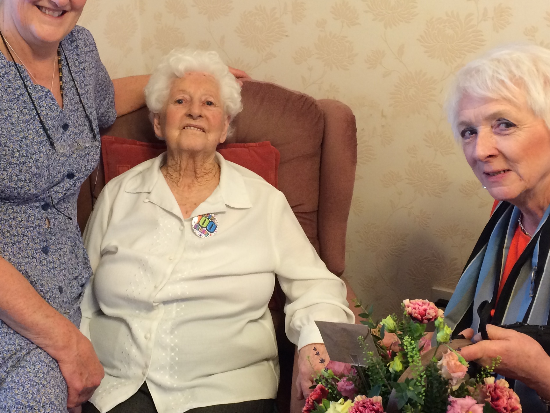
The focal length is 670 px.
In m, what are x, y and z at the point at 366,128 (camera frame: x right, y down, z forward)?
(0.31, -0.27, 2.30)

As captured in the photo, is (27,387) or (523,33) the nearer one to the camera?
(27,387)

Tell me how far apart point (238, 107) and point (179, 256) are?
0.46 m

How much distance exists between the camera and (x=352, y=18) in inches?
86.5

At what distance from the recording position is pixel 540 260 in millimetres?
1321

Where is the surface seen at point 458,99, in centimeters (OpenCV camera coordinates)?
(38, -22, 140)

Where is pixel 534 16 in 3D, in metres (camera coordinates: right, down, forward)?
(0.75, -0.55, 1.97)

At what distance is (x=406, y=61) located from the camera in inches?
85.4

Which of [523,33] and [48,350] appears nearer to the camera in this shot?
[48,350]

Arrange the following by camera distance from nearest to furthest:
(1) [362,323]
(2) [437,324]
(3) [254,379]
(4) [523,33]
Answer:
(2) [437,324], (1) [362,323], (3) [254,379], (4) [523,33]

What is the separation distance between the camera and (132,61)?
255 cm

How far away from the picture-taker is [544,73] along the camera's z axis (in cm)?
130

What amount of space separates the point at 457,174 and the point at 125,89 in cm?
109

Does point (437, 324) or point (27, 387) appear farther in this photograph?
point (27, 387)

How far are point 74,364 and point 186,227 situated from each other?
416mm

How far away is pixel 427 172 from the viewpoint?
88.8 inches

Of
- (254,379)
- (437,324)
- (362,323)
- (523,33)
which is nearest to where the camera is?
(437,324)

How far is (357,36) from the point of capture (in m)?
2.21

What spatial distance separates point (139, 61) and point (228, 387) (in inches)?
57.5

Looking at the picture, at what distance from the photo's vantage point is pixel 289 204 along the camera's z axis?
1.90 meters

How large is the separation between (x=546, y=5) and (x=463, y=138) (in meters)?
0.81

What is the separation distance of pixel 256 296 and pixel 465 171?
0.90 metres

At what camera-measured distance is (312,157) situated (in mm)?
1937
